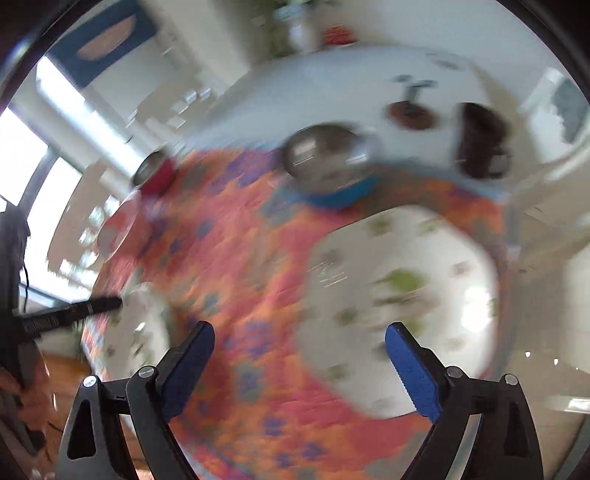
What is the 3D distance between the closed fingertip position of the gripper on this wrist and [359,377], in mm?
106

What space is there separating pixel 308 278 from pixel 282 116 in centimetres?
37.7

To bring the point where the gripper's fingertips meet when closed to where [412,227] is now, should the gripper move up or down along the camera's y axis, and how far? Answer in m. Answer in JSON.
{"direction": "up", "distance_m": 0.071}

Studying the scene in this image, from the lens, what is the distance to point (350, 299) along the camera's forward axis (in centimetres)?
22.5

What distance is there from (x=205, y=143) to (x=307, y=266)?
1.381 feet

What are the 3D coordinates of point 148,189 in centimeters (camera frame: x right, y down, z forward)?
(-30.2, -14.6, 37.5)

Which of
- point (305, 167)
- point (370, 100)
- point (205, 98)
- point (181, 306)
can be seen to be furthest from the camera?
point (205, 98)

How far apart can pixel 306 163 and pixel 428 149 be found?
197mm

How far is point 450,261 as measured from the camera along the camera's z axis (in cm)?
19.2

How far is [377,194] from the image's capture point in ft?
0.866

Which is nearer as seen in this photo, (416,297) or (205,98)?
(416,297)

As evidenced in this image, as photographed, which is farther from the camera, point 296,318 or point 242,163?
point 242,163

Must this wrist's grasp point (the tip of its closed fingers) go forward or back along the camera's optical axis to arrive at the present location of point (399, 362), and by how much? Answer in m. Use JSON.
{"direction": "back", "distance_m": 0.043}

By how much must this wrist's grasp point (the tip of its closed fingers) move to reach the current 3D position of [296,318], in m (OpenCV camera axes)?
(-0.002, 0.024, 0.109)

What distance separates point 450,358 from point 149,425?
22.6 cm

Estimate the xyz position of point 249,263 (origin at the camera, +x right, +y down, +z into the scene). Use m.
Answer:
(-0.059, 0.002, 0.283)

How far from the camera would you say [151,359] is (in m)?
0.262

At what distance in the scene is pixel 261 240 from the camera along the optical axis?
0.953 feet

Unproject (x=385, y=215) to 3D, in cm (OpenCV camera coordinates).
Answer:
(9.1, -4.7, 21.7)

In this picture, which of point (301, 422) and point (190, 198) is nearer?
point (301, 422)

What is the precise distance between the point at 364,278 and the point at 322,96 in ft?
1.379

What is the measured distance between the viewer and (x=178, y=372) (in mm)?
69

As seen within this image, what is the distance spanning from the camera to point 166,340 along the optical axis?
22.7 centimetres

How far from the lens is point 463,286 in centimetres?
18.0

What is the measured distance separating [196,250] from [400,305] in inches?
11.31

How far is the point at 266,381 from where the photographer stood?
0.221m

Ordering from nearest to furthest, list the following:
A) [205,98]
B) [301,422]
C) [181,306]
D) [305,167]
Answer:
[301,422] < [305,167] < [181,306] < [205,98]
